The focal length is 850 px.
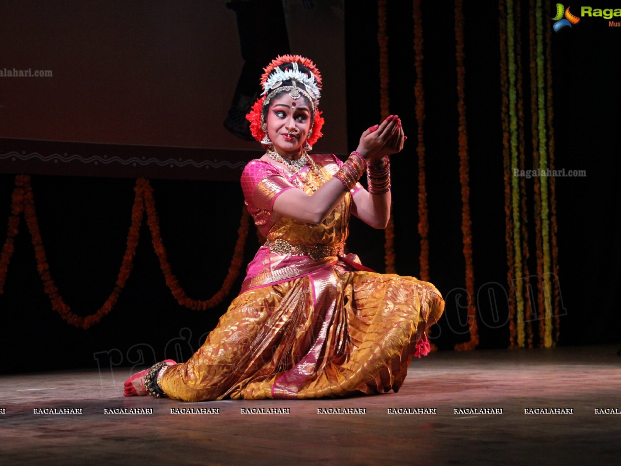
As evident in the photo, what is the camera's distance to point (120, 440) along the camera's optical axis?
2122mm

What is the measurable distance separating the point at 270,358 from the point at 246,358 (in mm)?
97

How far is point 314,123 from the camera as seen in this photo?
11.5 feet

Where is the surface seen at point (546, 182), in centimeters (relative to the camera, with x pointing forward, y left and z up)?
(625, -174, 37)

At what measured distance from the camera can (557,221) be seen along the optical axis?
630 centimetres

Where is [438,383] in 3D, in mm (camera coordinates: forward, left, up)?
(3514, -527, -623)

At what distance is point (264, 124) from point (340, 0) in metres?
2.35

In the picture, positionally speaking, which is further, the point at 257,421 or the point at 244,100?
the point at 244,100

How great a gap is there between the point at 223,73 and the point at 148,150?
2.18 ft

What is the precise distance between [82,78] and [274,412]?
2806 millimetres

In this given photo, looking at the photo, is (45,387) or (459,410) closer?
(459,410)

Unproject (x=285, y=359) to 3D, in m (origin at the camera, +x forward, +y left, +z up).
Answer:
(3.16, 0.09, -0.47)

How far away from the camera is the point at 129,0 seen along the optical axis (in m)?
4.90

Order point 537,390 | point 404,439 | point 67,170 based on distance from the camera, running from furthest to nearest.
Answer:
1. point 67,170
2. point 537,390
3. point 404,439

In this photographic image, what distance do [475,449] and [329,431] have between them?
1.45 feet

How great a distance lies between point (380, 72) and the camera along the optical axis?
5.82 m

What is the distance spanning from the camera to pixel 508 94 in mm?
6167

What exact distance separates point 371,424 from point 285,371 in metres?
0.89

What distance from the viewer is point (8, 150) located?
4602 millimetres

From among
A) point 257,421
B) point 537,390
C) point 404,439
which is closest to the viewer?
point 404,439

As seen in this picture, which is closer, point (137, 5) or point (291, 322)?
point (291, 322)

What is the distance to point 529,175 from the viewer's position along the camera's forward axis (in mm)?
6196

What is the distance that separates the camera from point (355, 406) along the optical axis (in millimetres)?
2721
